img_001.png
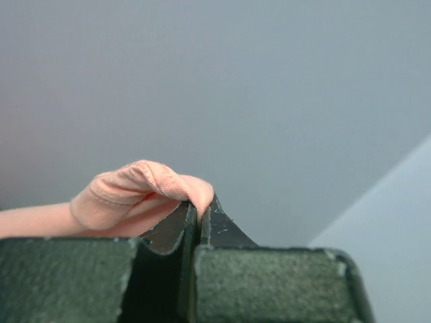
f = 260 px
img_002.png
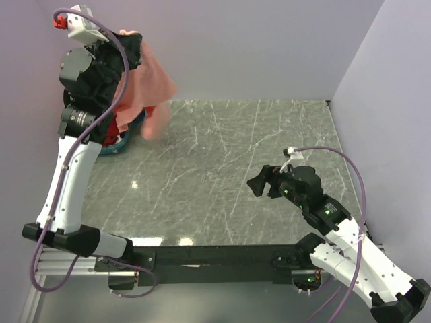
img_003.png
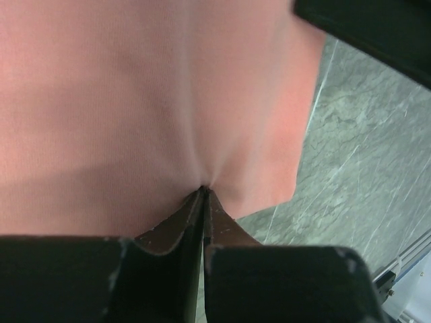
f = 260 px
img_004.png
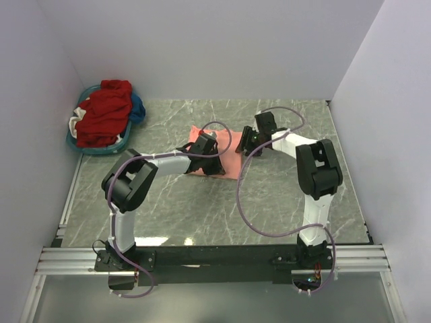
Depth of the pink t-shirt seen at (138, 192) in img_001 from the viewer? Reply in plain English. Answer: Along the camera's viewing axis, the pink t-shirt seen at (138, 192) in img_001 is 5.7 in out.
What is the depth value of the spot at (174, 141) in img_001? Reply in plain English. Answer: Seen from the camera, the spot at (174, 141) in img_001 lies at a depth of 21.8 in.
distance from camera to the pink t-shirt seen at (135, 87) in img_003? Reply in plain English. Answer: Relative to the camera, the pink t-shirt seen at (135, 87) in img_003 sits at a depth of 4.2 in.
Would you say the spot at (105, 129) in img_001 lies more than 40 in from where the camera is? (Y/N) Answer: N
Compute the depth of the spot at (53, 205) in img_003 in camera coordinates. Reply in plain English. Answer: The spot at (53, 205) in img_003 is at a depth of 4.2 in.
